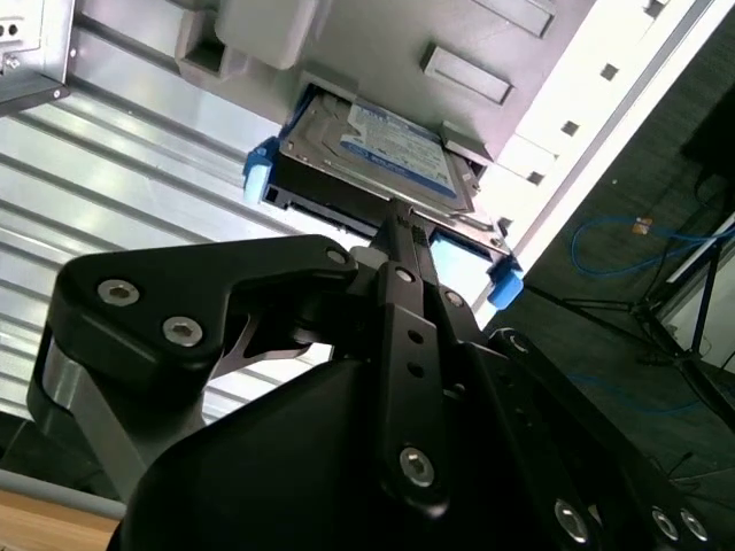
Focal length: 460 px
- Let me know the depth of the spot at pixel x=302, y=62. Reply in plain English.
- 28.6 centimetres, roughly.
- Of the spot at pixel x=203, y=222 and the spot at pixel x=726, y=305, which lies nearer to the camera? Reply in plain English.
- The spot at pixel x=203, y=222 is in front.
- Compute the depth of the spot at pixel x=217, y=388 in camera coordinates. Reply in plain English.
- 45.1 centimetres from the camera.
- Give me the range from the camera to the spot at pixel x=57, y=356. Reply in plain English.
- 7.6 centimetres, roughly.
- which one is more distant the spot at pixel x=728, y=324 or the spot at pixel x=303, y=84
Reply in plain English.
- The spot at pixel x=728, y=324, by depth.
- Estimate the true distance between the spot at pixel x=726, y=305 and the spot at pixel x=303, y=84. Reply in plain English.
- Estimated: 135.7 centimetres.
- Determine the distance from the spot at pixel x=57, y=356 to the spot at pixel x=302, y=62. Reply in plain English.
- Somewhere around 25.7 centimetres.
